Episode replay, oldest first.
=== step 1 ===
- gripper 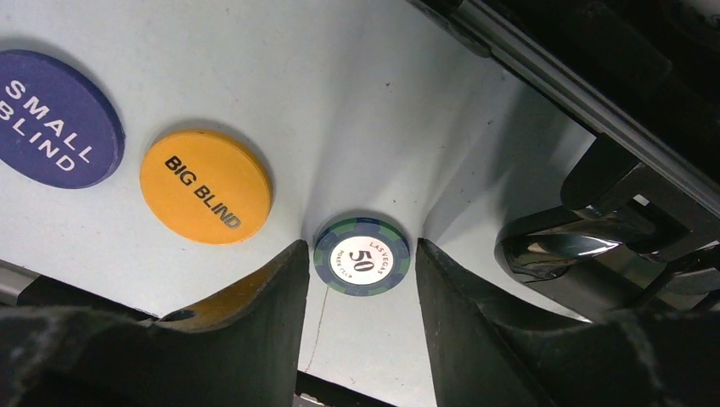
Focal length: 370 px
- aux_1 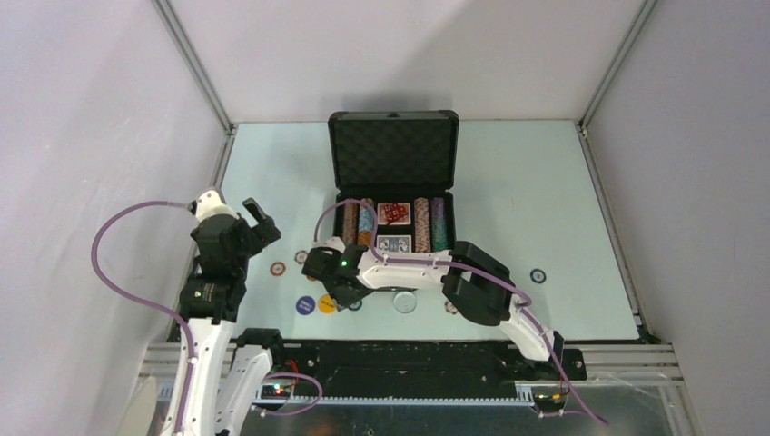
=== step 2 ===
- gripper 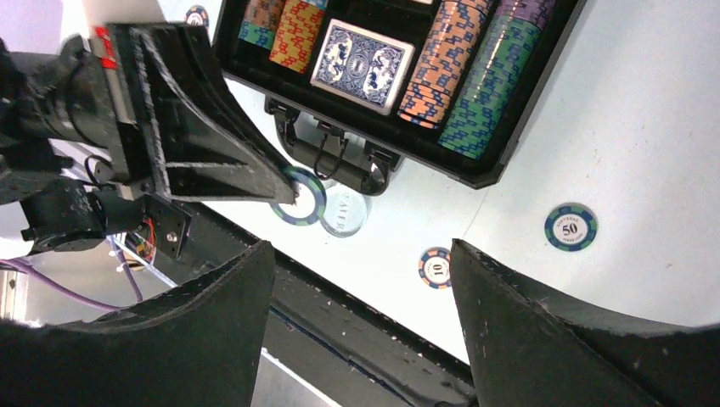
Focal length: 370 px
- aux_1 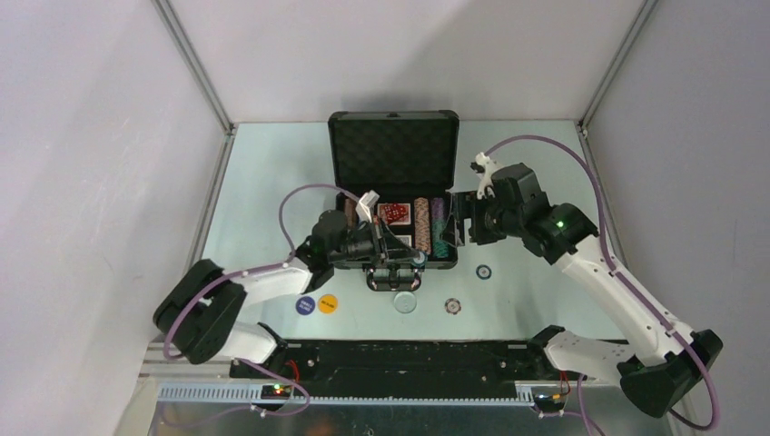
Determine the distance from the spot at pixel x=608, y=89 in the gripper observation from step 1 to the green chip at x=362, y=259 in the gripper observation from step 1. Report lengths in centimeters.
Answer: 10.3 centimetres
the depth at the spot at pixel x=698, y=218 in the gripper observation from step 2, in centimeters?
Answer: 27.9 centimetres
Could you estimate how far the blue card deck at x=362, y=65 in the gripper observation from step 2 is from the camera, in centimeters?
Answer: 34.3 centimetres
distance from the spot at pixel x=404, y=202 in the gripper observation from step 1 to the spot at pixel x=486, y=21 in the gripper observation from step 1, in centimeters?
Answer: 8.2 centimetres
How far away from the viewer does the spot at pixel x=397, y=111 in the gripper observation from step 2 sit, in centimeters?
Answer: 34.5 centimetres
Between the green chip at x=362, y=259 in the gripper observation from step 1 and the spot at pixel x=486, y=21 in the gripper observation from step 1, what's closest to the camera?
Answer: the spot at pixel x=486, y=21 in the gripper observation from step 1
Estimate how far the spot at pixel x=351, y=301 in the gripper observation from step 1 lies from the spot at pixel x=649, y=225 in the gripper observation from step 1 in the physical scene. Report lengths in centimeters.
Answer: 11.5 centimetres
